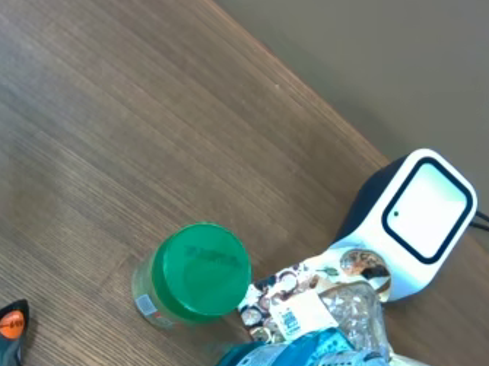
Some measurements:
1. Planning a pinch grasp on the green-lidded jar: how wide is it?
62 mm
